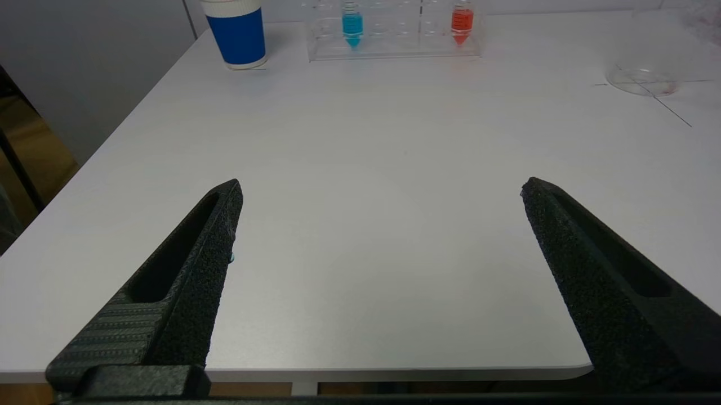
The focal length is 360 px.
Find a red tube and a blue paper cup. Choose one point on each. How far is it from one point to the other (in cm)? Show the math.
Red tube: pixel (462, 21), depth ≈ 47.2 cm
Blue paper cup: pixel (236, 30), depth ≈ 45.9 cm
Offset across the image ≈ 29.1 cm
Depth offset = 47.2 - 45.9 = 1.3 cm
Straight-line distance = sqrt(offset across the image^2 + depth offset^2) = sqrt(29.1^2 + 1.3^2) = 29.1 cm
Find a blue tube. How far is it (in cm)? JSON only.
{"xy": [352, 23], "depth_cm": 49.3}
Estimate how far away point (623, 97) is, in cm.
39.8
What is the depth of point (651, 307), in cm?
7.1
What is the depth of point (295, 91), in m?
0.44
